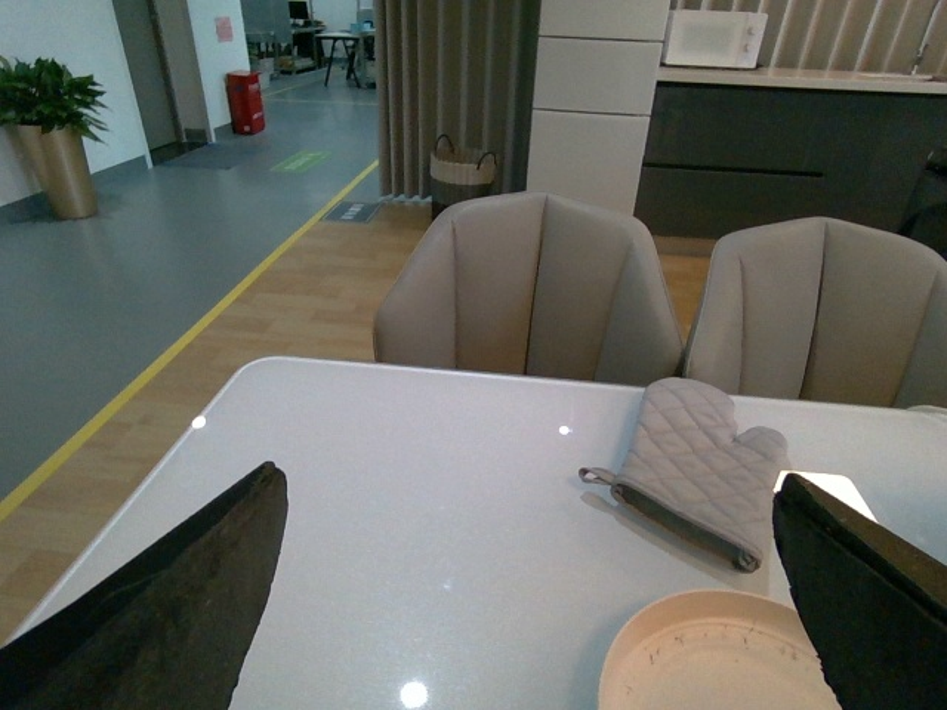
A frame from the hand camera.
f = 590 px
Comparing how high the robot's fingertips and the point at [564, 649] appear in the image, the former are higher.
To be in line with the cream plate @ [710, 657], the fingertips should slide 16.6 cm right.
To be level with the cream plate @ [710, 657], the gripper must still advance 18.6 cm.
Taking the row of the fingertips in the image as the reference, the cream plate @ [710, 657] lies below it.
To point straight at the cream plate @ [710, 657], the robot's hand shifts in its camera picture down.
